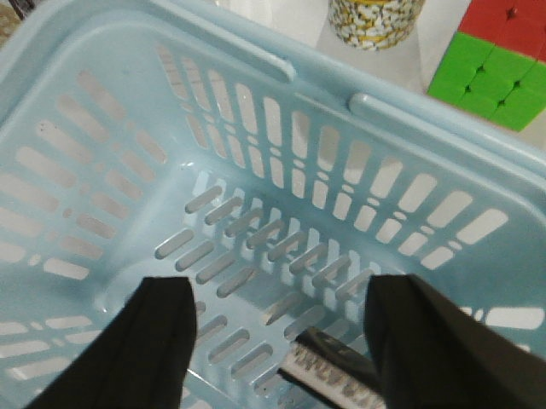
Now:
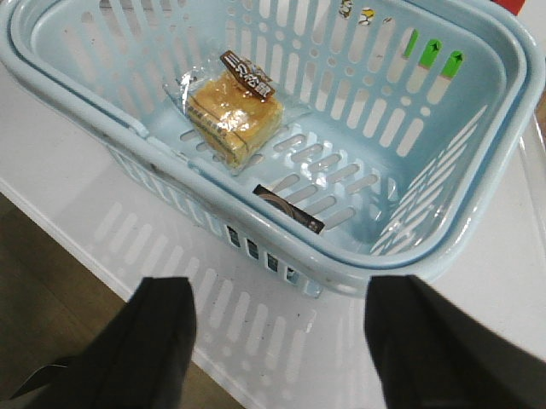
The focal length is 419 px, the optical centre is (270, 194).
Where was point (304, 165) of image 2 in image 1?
[307, 277]
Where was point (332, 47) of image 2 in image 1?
[320, 163]
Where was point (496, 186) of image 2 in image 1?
out of view
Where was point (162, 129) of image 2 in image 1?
[133, 246]
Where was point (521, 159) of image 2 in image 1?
out of view
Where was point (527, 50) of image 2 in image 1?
out of view
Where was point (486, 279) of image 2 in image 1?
out of view
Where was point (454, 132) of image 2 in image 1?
[497, 292]
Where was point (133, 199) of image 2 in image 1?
hidden
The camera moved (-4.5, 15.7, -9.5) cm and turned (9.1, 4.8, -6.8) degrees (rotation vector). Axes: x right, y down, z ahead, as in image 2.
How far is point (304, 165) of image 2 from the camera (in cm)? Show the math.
In image 1: (307, 277)
Lens distortion: small
With the camera's turn undone = (307, 277) rotated by (-9.1, -4.8, 6.8) degrees = (258, 350)
Disparity in y = 350 - 165 = 185 px
Pixels from centre = 350 - 194 = 156 px
Depth = (focal length · move down - pixels from centre · move ahead) / disparity = (419 · 15.7 - 156 · (-9.5)) / 185 = (6578.3 - (-1482)) / 185 = 8060.3 / 185 = 43.6 cm
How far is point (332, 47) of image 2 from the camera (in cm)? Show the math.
In image 1: (320, 163)
Lens distortion: small
With the camera's turn undone = (320, 163) rotated by (-9.1, -4.8, 6.8) degrees = (284, 234)
Disparity in y = 234 - 47 = 187 px
Pixels from centre = 234 - 194 = 40 px
Depth = (focal length · move down - pixels from centre · move ahead) / disparity = (419 · 15.7 - 40 · (-9.5)) / 187 = (6578.3 - (-380)) / 187 = 6958.3 / 187 = 37.2 cm
